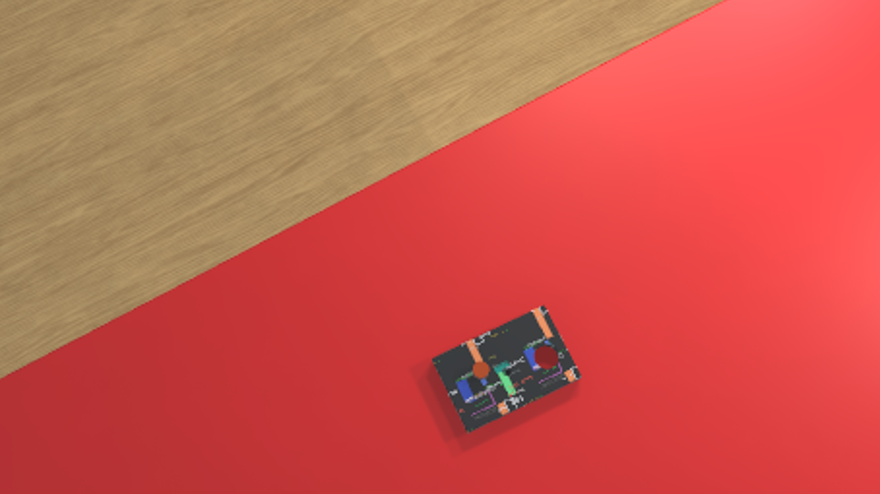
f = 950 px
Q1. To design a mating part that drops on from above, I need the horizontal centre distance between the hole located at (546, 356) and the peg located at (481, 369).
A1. 2.0 inches.

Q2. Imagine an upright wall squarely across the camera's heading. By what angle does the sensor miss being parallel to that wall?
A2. 73°.

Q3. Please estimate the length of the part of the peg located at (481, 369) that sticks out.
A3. 0.3 inches.

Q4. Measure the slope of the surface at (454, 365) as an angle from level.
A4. 0°.

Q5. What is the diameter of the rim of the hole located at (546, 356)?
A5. 0.7 inches.

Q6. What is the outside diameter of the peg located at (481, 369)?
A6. 0.5 inches.

